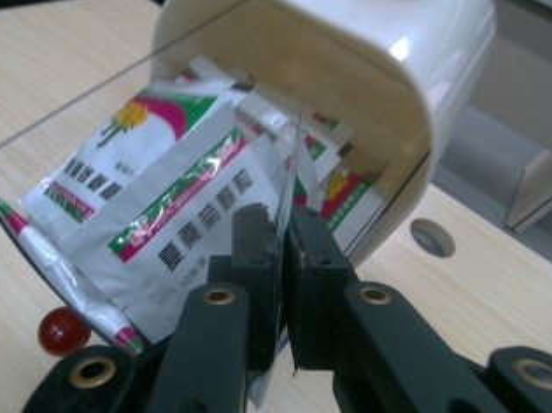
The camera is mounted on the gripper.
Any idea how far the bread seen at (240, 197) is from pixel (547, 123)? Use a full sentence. I can't spot any bread.
What's the extra depth of pixel (463, 186) beyond the sachet seen at (202, 216)? Use a full sentence. The distance from the camera to pixel (463, 186) exceeds that to the sachet seen at (202, 216) by 149.2 centimetres.
Of the two, pixel (223, 42) and pixel (435, 76), which one is farther back? Use a full sentence. Between pixel (223, 42) and pixel (435, 76), the one lying at greater depth is pixel (223, 42).
